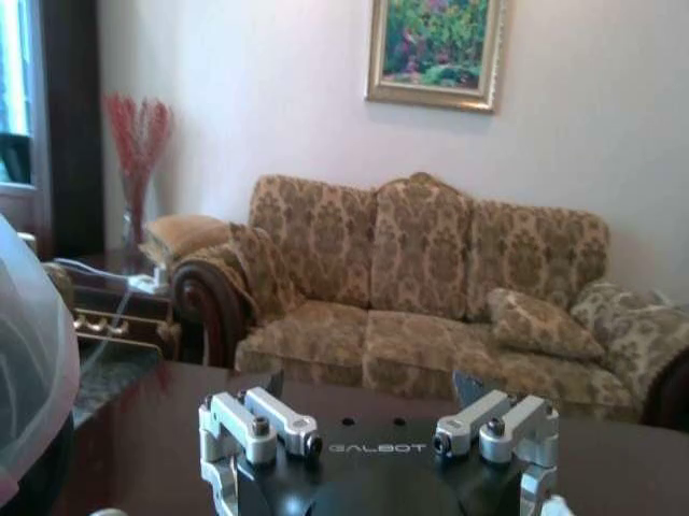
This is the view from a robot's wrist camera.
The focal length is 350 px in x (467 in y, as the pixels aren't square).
Operator: Would you say the surface at (142, 219) lies more than 1 m from where the camera is? Yes or no?
Robot: Yes
Operator: Give me the depth of the surface at (319, 261).
Robot: 2.02 m, roughly.
Operator: distance between the surface at (303, 89) and the surface at (300, 71)?
Robot: They're about 0.09 m apart.
Operator: Distance from camera to the surface at (380, 36): does it exceed 1 m? Yes or no?
Robot: Yes
Operator: Which has more distance from the camera: the surface at (303, 89) or the surface at (525, 224)?
Robot: I'd go with the surface at (303, 89).
Operator: If I'm looking through this camera, how far away is the surface at (224, 58)?
Robot: Estimated at 2.29 m.
Operator: What's the depth of the surface at (300, 71) in this frame?
Robot: The camera is 2.26 m from the surface at (300, 71).
